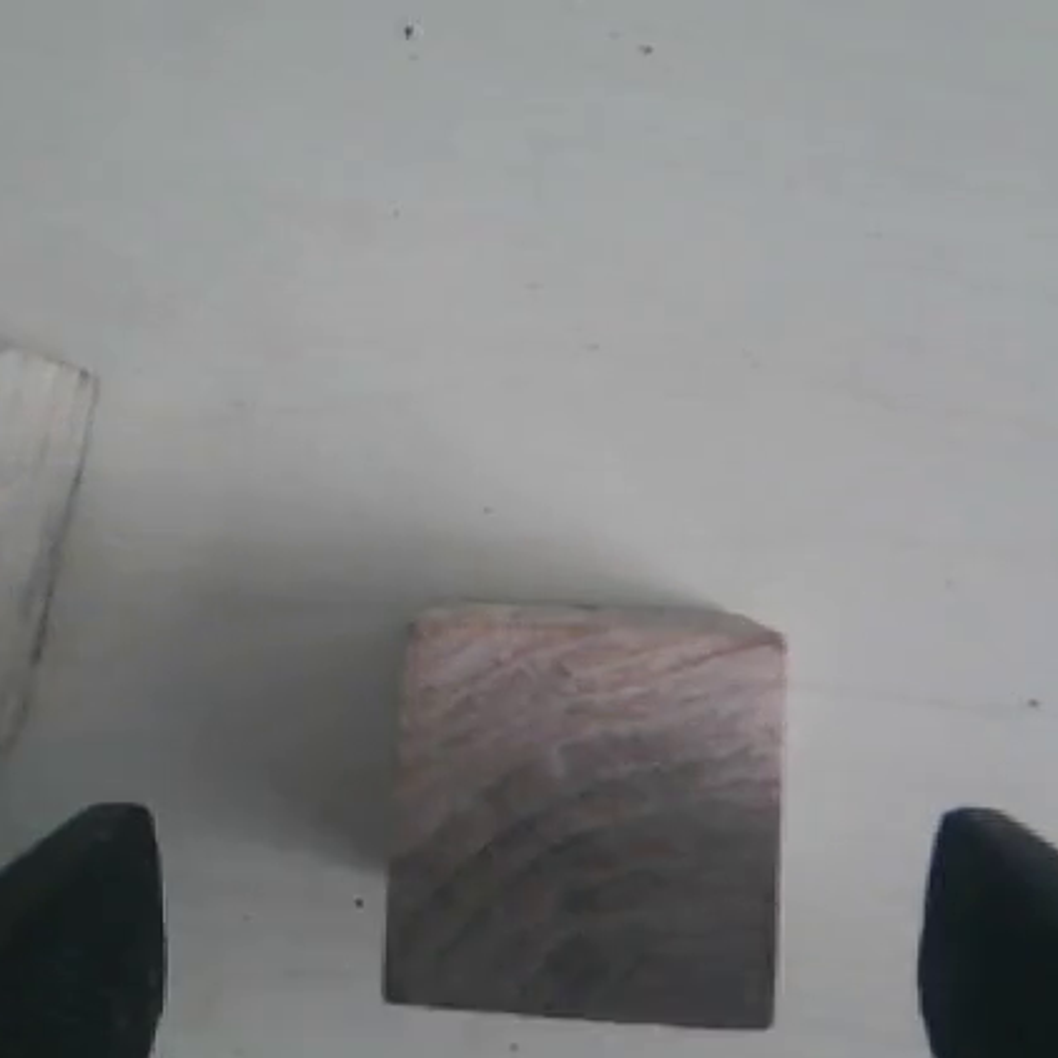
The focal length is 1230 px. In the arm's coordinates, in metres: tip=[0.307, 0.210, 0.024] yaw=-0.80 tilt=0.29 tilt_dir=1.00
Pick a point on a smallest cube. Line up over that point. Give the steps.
Smallest cube: at (587, 813)
Where the gripper would land: (556, 902)
Gap right in the picture ≈ 0.003 m
Gap up in the picture ≈ 0.010 m
Picture right, in the arm's axes = (cos(yaw), sin(yaw)) = (cos(-0.80), sin(-0.80)) = (0.697, -0.717)
Picture up, in the arm's axes = (-sin(yaw), cos(yaw)) = (0.717, 0.697)
Move = gap right · picture right + gap up · picture up = 0.003 · (0.697, -0.717) + 0.010 · (0.717, 0.697) = (0.009, 0.005) m
Goal = tip + move = (0.307, 0.210) + (0.009, 0.005) = (0.316, 0.215) m
Distance to move = √(0.009² + 0.005²) = 0.010 m
Lined up before moving (within 0.02 m)? 0.010 < 0.02, so yes
